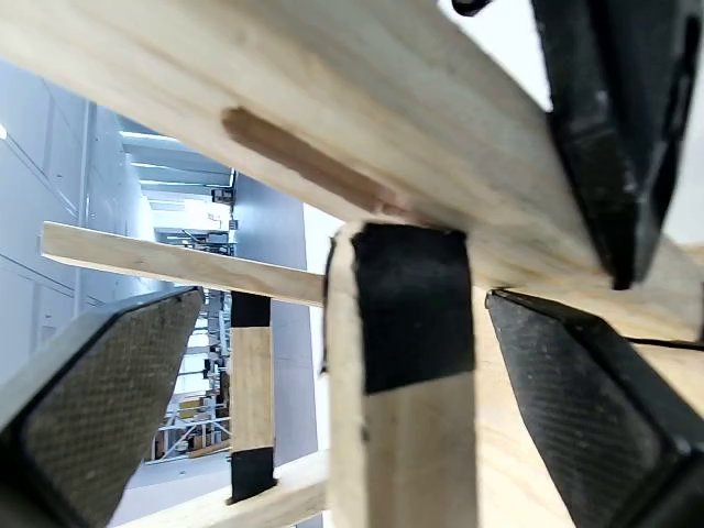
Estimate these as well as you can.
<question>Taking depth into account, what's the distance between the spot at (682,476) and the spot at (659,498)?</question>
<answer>0.4 inches</answer>
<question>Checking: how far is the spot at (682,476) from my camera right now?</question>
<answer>3.4 inches</answer>
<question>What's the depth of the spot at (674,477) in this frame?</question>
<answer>3.5 inches</answer>
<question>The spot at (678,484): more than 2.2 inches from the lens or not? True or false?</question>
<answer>True</answer>
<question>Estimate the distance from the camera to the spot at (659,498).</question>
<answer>3.6 inches</answer>
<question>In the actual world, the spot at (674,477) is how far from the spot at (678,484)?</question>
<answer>0.1 inches</answer>
